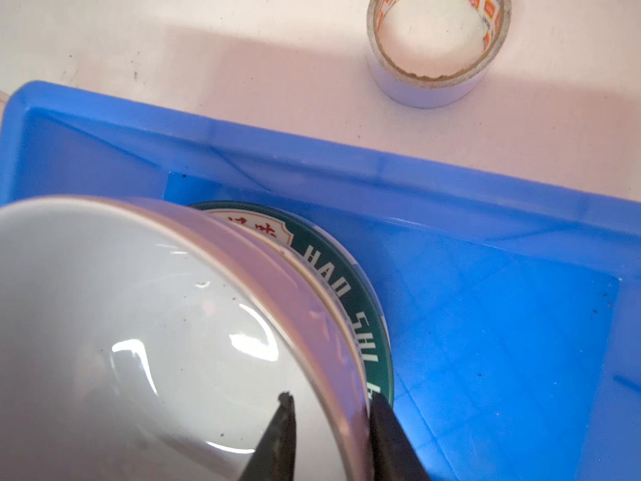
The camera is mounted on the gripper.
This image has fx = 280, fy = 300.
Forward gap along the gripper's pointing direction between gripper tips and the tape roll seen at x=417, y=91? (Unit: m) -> The tape roll seen at x=417, y=91 is 0.148 m ahead.
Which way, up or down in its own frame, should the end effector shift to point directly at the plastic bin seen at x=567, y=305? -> Move down.
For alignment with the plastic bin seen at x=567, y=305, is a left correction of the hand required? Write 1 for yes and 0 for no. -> 0
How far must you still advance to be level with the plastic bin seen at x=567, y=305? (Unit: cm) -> 8.8 cm forward.
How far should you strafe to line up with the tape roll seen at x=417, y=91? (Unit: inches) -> Estimate: 2.3 in right.
